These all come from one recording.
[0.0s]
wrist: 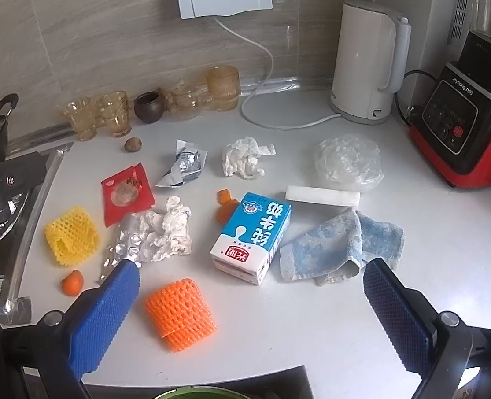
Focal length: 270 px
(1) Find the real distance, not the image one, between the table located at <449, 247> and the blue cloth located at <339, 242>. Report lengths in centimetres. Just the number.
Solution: 19.1
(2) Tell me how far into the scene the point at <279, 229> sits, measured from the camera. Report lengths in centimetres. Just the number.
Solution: 32.7
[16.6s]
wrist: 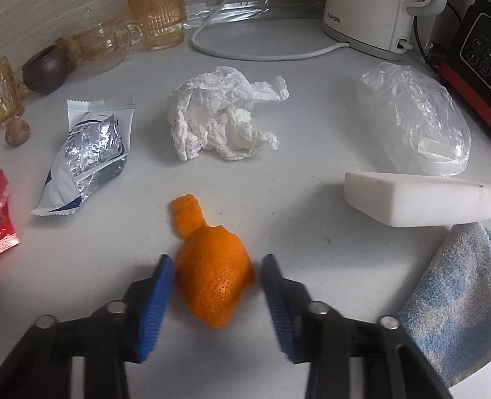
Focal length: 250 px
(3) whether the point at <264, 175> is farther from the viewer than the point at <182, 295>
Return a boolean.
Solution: True
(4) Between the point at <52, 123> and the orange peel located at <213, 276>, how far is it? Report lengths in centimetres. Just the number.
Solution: 25.0
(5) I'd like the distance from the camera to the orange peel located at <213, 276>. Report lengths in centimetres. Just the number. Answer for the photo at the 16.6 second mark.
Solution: 11.0
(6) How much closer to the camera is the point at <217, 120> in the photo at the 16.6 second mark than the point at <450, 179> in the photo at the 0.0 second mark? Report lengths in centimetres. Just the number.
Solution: 23.0
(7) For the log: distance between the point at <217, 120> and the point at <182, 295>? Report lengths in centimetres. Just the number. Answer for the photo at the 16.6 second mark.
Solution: 11.0
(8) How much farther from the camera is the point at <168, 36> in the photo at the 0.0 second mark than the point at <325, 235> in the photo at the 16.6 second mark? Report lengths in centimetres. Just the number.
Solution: 35.6
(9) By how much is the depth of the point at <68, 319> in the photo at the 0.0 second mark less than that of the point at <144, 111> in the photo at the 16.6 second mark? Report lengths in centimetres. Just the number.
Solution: 13.2
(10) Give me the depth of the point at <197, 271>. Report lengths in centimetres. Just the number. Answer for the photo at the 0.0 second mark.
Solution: 34.2
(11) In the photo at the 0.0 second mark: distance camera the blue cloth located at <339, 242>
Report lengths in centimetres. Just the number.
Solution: 32.9
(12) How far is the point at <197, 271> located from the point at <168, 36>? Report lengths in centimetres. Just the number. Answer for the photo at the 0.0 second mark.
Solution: 48.4
